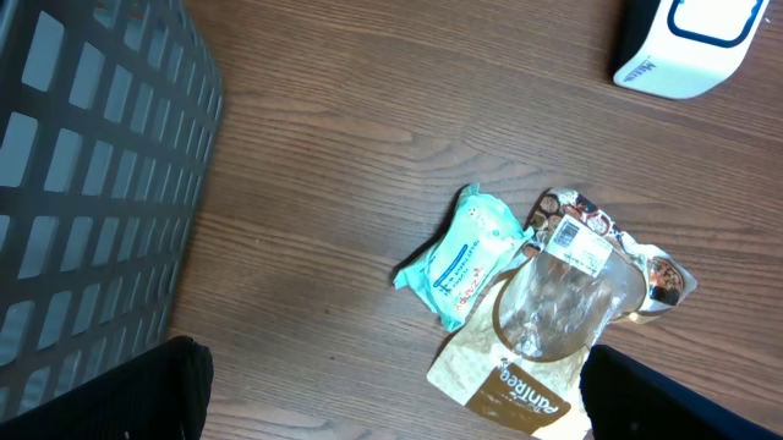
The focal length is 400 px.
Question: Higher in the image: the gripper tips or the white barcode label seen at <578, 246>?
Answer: the white barcode label seen at <578, 246>

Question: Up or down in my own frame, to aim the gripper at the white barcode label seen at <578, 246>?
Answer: down

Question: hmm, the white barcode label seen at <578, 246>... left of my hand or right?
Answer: right

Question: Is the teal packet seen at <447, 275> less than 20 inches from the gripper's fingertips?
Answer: yep

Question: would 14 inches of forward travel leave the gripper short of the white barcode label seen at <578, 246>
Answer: nope

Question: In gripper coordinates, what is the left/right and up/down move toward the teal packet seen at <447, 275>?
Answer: right: 1.9 inches, then down: 5.0 inches

